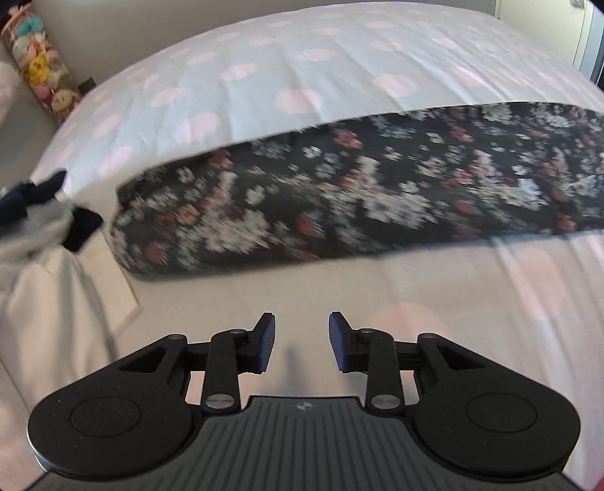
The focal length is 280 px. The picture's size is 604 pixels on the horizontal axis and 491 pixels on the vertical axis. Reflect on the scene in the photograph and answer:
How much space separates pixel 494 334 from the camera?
18.3 centimetres

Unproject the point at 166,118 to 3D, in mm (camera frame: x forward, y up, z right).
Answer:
(419, 242, -248)

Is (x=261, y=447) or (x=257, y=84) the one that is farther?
(x=257, y=84)

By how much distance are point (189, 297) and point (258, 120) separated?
0.833 ft

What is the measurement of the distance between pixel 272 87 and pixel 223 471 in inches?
19.14

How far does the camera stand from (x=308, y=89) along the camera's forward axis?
1.275ft

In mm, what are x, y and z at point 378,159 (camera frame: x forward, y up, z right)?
(279, 98, 78)

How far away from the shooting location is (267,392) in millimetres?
191

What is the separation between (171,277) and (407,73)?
47.7 centimetres

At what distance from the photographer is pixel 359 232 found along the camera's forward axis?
221mm

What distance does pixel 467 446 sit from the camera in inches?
1.60

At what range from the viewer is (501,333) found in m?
0.182

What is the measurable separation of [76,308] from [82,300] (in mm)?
12

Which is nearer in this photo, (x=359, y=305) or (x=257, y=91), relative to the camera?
(x=359, y=305)

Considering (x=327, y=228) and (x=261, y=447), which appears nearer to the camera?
(x=261, y=447)

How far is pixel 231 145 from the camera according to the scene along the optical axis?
0.299m

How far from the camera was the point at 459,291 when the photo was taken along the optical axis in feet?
0.676

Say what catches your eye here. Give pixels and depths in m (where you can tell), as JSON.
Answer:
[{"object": "floral trousers", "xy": [340, 189]}, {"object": "dotted bedsheet", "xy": [287, 60], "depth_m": 0.459}]
